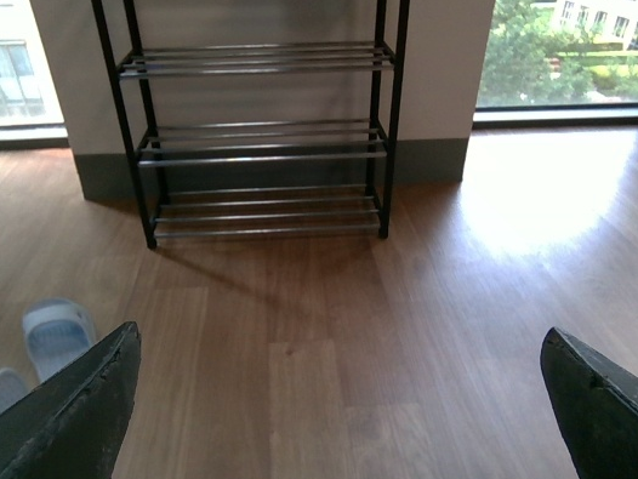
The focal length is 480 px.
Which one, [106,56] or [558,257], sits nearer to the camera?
[106,56]

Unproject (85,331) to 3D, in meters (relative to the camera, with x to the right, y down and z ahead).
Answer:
(-0.347, 0.137, 0.706)

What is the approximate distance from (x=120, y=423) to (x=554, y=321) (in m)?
0.867

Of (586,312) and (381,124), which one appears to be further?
(381,124)

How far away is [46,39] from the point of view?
92.5 cm

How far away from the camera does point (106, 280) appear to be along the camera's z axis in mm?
905

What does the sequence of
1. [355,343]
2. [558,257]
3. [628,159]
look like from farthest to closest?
[628,159], [558,257], [355,343]

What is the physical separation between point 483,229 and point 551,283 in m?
0.196

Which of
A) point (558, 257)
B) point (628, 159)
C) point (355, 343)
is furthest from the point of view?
point (628, 159)

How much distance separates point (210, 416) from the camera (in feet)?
2.208

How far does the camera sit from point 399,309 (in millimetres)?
852

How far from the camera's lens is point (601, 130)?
61.13 inches

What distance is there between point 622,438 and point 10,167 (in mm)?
1545

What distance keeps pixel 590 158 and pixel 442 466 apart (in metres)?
1.107

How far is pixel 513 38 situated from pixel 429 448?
122.6 cm

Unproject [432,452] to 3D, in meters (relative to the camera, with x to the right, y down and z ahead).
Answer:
(0.147, 0.278, 0.635)

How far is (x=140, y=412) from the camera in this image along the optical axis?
0.675 metres

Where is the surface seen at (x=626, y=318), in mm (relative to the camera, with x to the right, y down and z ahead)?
(525, 135, 840)

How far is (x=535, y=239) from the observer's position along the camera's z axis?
1.035 meters

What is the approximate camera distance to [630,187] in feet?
4.076

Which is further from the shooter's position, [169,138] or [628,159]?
[628,159]

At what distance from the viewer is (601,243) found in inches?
40.60

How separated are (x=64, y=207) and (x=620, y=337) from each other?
117.2 cm
